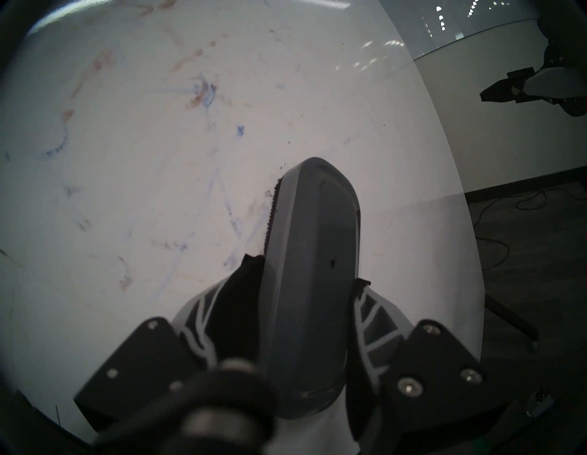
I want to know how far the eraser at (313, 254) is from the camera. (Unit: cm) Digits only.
11.2
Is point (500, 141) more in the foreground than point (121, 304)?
no
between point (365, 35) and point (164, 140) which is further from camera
point (365, 35)
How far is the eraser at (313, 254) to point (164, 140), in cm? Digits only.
8.8
